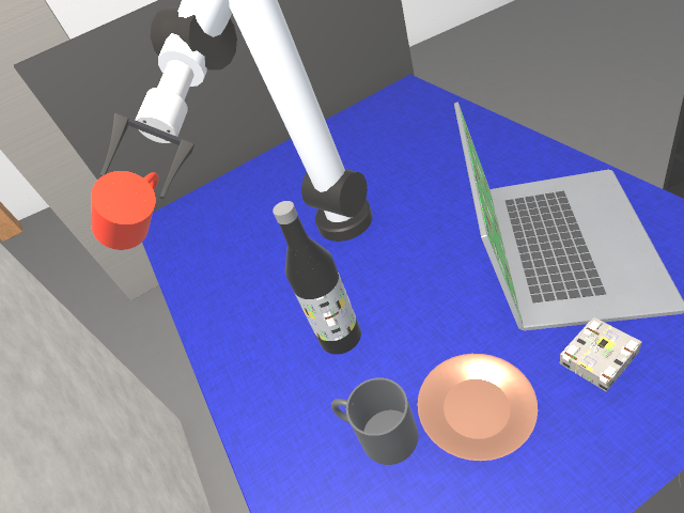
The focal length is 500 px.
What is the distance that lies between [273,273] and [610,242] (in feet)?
2.09

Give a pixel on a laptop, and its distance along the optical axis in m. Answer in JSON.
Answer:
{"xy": [569, 248], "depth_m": 0.878}

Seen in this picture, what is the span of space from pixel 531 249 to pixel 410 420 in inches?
15.83

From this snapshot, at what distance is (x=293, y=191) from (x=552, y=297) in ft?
2.18

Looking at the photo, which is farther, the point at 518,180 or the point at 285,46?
the point at 518,180

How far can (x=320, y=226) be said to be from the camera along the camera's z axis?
106.6 cm

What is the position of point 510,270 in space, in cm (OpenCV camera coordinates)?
(29.4, 2.5, 87.9)

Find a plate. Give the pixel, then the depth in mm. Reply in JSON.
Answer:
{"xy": [477, 406], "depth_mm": 732}

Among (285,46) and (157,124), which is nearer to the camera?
(157,124)

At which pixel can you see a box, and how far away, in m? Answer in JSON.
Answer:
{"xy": [600, 353], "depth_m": 0.715}

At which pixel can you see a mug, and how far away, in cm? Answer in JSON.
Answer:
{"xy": [122, 208], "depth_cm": 62.5}

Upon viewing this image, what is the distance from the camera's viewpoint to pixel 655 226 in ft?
2.89

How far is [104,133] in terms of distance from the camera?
46.45 inches

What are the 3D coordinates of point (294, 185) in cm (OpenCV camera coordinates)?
(-11.9, -17.7, 125.8)

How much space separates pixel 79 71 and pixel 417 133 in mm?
787

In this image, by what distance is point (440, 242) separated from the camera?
0.99 metres

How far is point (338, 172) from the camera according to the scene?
38.53 inches

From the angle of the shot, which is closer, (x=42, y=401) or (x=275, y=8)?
(x=275, y=8)

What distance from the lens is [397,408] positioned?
29.71 inches

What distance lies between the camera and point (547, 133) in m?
2.44

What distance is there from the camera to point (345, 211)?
1.01 m
